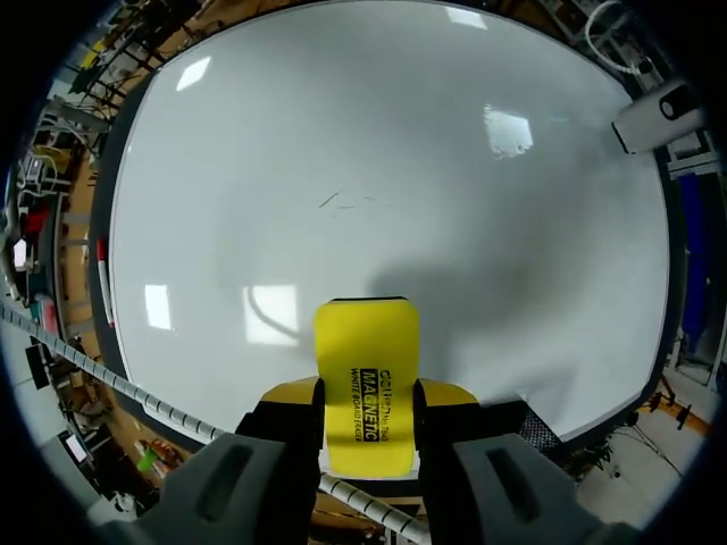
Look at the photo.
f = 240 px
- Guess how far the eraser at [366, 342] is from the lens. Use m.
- approx. 0.104 metres
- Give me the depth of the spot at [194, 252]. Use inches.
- approx. 7.0 inches
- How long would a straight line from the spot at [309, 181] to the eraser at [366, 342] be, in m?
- approx. 0.129 metres
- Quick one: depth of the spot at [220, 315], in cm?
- approx. 18.1 centimetres
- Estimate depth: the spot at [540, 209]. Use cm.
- approx. 16.1 centimetres
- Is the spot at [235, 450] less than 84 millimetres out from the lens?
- yes
